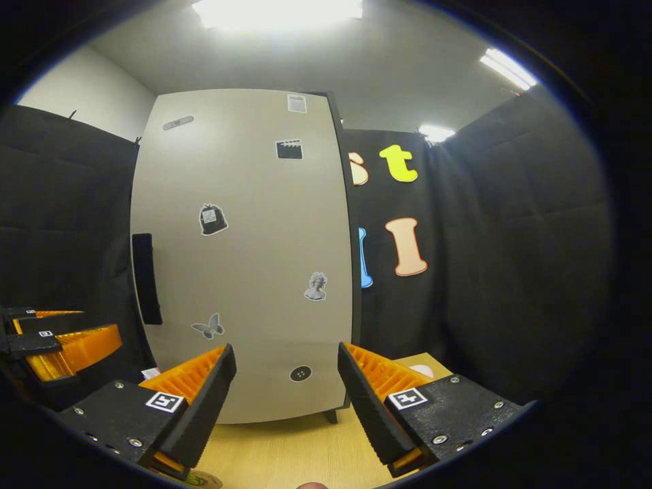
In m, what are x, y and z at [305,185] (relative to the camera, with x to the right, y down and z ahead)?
(-0.030, -0.105, 0.329)

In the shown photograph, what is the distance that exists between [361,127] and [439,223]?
0.962 metres

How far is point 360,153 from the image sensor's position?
1.157 m

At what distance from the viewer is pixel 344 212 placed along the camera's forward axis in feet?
1.179

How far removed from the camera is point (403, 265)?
38.22 inches

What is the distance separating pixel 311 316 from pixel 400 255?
76.4 centimetres

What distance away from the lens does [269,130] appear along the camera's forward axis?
0.307 metres

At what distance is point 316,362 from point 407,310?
724 millimetres

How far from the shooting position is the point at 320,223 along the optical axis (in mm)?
338

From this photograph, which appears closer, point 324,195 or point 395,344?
point 324,195

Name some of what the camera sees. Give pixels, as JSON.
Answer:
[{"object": "coaster", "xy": [201, 481]}]

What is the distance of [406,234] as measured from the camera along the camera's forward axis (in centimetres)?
101.3

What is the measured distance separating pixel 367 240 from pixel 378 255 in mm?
92

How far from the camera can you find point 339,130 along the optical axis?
1.226ft

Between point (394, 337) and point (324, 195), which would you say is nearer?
point (324, 195)

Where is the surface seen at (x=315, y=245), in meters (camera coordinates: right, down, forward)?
(-0.016, 0.002, 0.331)

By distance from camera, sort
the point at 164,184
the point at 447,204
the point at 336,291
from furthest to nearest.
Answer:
the point at 447,204, the point at 336,291, the point at 164,184

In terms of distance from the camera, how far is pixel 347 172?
36.9 cm
